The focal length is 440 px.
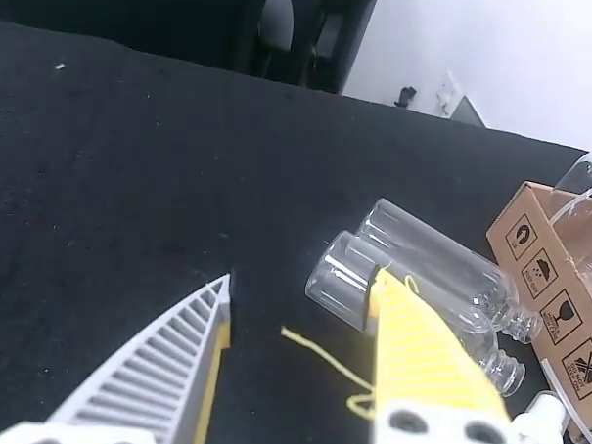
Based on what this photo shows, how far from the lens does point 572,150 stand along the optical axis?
482mm

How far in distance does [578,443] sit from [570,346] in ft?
0.167

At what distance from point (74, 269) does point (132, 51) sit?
247 millimetres

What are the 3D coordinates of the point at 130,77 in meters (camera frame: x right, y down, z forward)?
(-0.138, -0.121, 0.367)

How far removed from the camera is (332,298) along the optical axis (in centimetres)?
24.7

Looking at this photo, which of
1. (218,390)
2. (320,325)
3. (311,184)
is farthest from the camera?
(311,184)

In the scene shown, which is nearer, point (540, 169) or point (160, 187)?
point (160, 187)

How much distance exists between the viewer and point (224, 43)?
70.1 cm

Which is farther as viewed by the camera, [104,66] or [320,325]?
[104,66]

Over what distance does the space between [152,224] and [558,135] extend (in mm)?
1065

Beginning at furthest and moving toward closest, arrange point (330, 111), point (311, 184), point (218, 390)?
point (330, 111)
point (311, 184)
point (218, 390)

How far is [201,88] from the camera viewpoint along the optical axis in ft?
1.255

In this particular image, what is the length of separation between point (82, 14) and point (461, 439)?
0.714 m

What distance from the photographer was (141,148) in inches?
12.18

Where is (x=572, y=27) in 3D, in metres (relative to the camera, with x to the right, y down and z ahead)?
(0.628, -0.441, 1.015)

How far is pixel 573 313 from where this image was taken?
0.857 ft

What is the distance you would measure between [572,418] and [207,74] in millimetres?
369

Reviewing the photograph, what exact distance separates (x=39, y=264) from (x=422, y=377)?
0.208 meters

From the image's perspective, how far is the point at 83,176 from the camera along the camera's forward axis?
0.908 feet

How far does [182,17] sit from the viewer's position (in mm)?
649

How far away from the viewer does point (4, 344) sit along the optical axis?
0.195 metres

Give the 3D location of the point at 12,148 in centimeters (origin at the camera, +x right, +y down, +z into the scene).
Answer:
(-18.1, -4.7, 27.9)

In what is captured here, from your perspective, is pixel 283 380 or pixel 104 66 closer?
pixel 283 380
